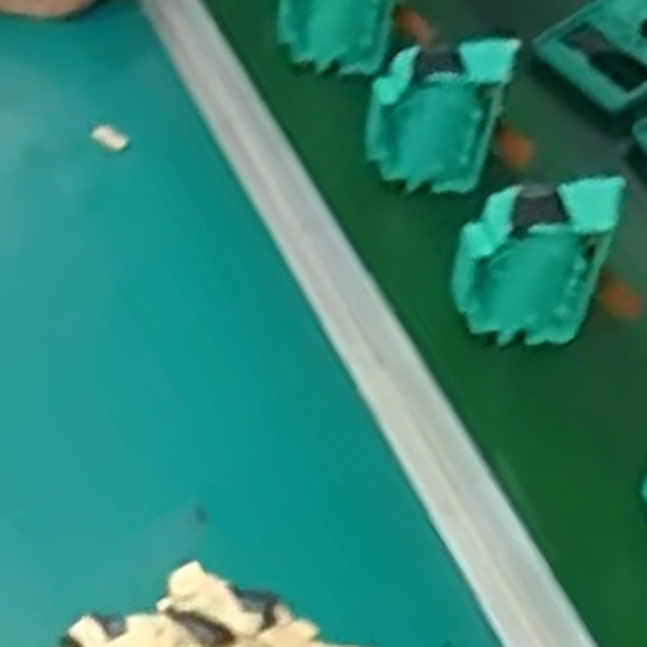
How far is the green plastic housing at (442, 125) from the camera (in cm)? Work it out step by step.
Opposite edges: (440, 43), (440, 195)
Actual span ≈ 8.2 cm
Span in pixels = 195 - 43 = 152 px
Focal length ≈ 1390 px
Distance = focal length × actual span / span in pixels = 1390 × 8.2 / 152 = 75.0 cm
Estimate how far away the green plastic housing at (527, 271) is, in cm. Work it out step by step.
Opposite edges: (452, 258), (606, 258)
Actual span ≈ 7.5 cm
Span in pixels = 606 - 452 = 154 px
Distance = focal length × actual span / span in pixels = 1390 × 7.5 / 154 = 67.7 cm
